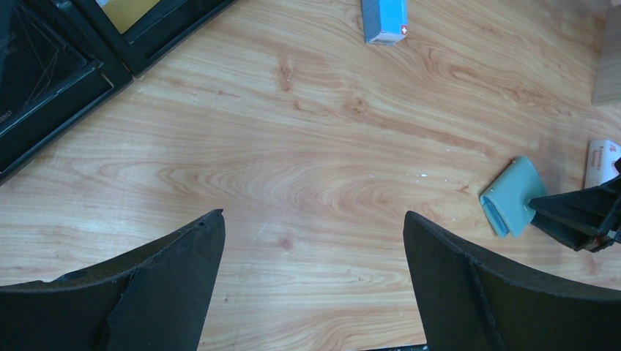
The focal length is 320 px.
Of the spot at <317, 38> and the spot at <131, 133>, which is a longer way from the camera?
the spot at <317, 38>
How far does the spot at <211, 121> sit from the spot at <69, 266>?
16.1 centimeters
Can you tell how far the spot at <211, 121> is from the camera?
29.0 centimeters
Do you think the spot at <194, 247> or the spot at <380, 88> is closer to the camera?
the spot at <194, 247>
